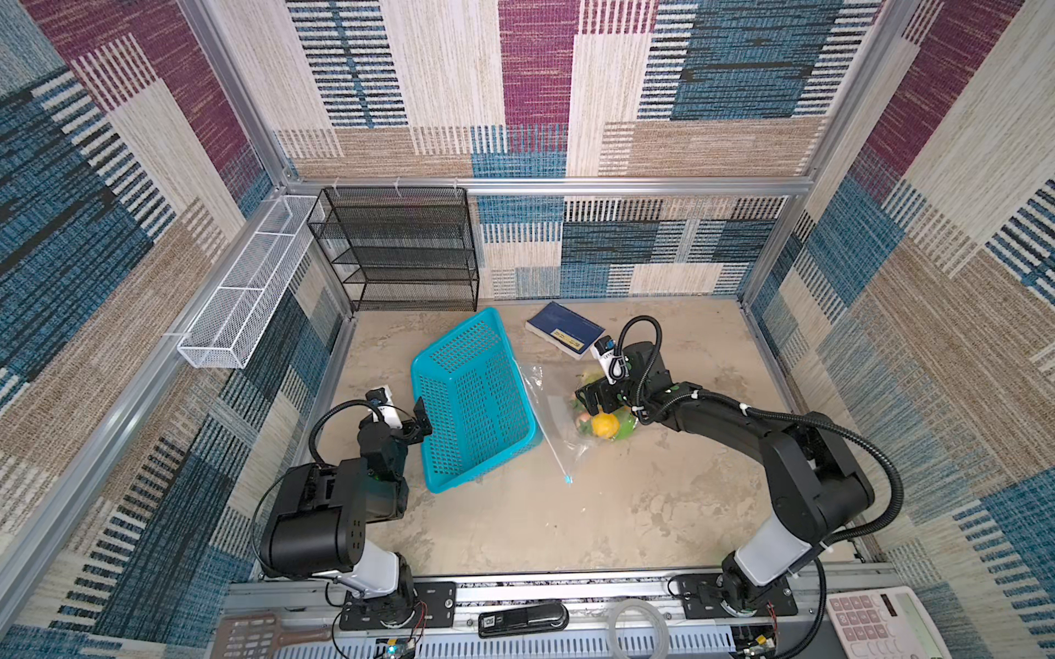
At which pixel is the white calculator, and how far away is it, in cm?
(884, 623), 70.8 cm
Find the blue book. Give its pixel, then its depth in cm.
(565, 329), 114.5 cm
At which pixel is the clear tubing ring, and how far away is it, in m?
(614, 647), 0.710 m
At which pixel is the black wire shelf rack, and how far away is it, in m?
(391, 249), 1.118 m
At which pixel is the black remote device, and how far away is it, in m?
(553, 615), 0.685 m
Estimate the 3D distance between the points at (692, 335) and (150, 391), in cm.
114.8
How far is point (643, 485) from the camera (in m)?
0.883
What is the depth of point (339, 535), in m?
0.450
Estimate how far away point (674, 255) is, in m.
1.157
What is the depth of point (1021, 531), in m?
0.574
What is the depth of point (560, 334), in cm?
113.3
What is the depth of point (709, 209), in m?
1.047
